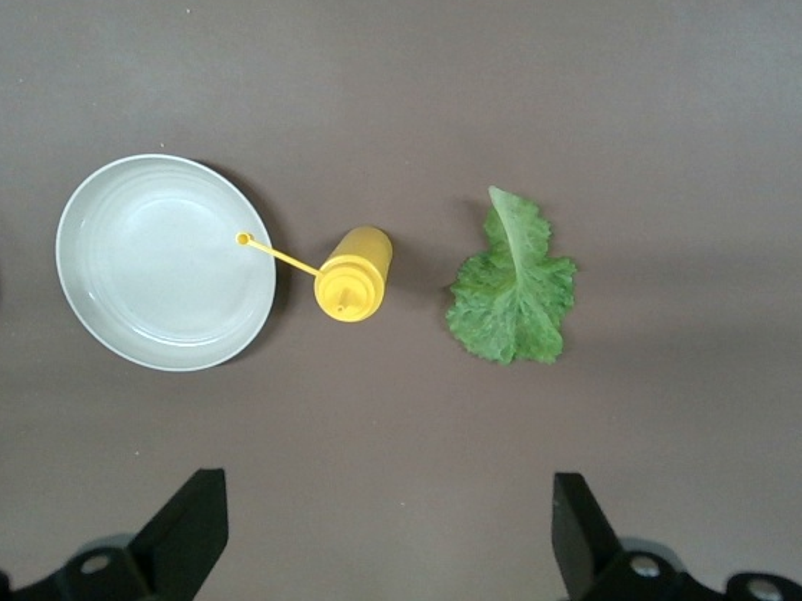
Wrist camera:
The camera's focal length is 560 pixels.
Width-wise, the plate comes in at 19.5 cm.
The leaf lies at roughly 49.5 cm from the camera.
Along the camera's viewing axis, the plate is 51.8 cm out.
